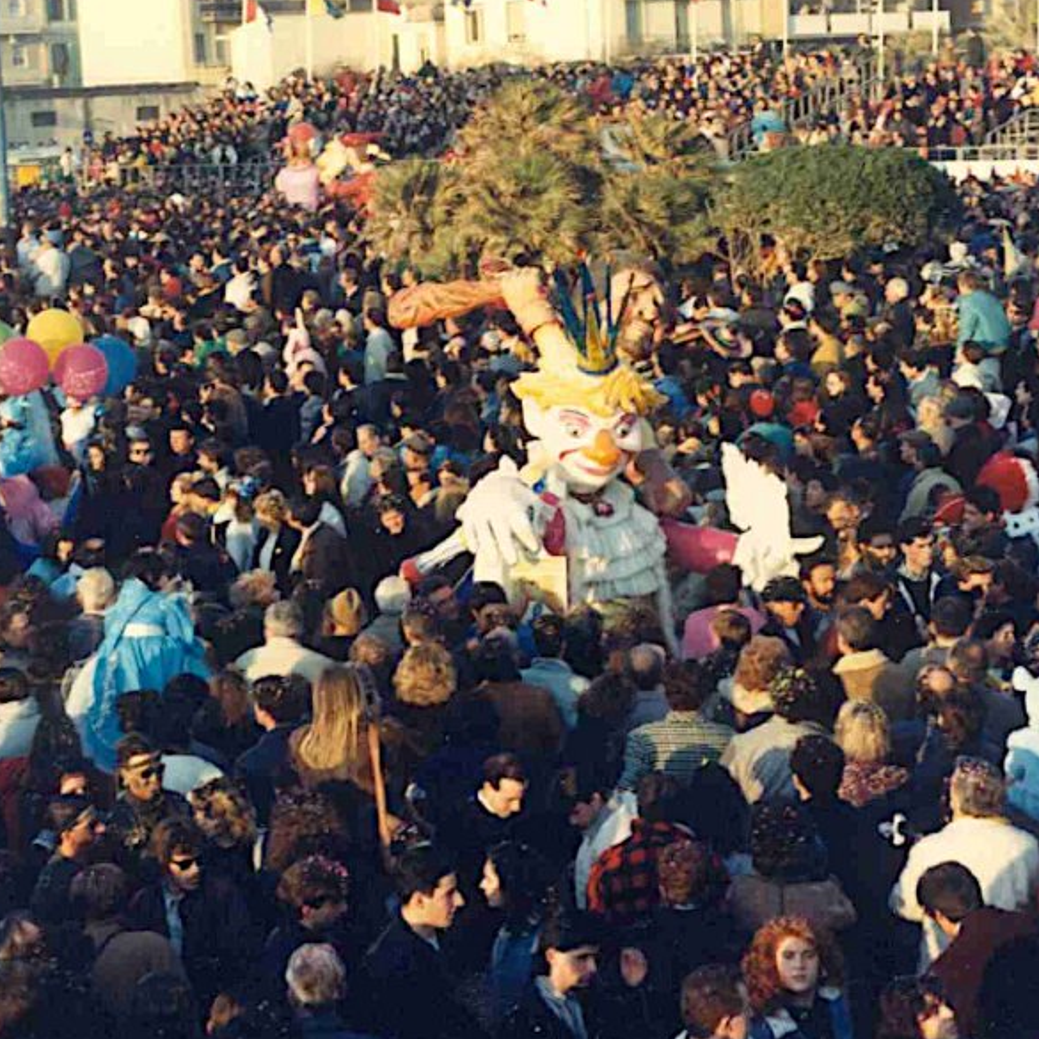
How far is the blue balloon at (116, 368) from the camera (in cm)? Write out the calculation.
Edge pixels: (105, 334), (118, 394)
True size ≈ 35.9 cm
Apparent size = √((118 - 105)² + (394 - 334)²) = 61 px
Focal length ≈ 2420 px
Distance = focal length · true size / apparent size = 2420 · 35.9 / 61 = 1424.2 cm
